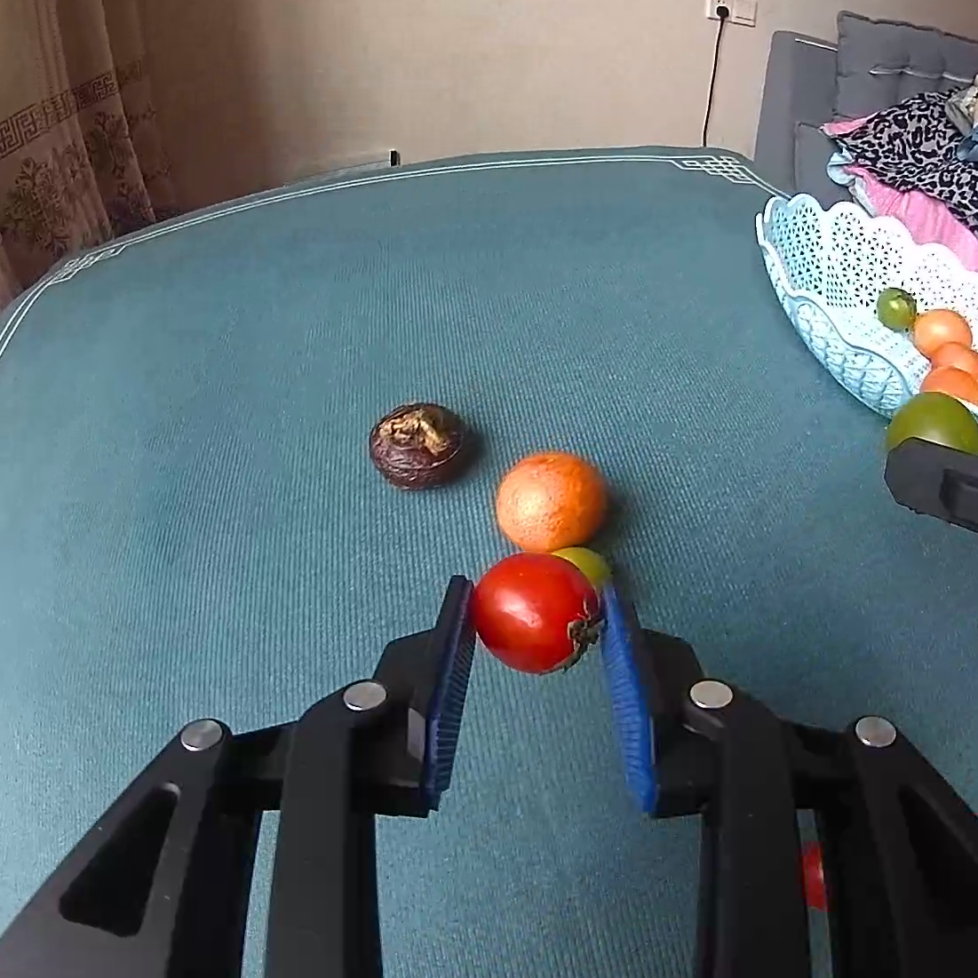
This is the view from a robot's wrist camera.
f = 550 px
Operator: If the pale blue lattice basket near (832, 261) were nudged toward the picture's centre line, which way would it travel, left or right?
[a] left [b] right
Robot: [a] left
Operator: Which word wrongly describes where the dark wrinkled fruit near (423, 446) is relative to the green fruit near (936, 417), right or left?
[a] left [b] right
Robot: [b] right
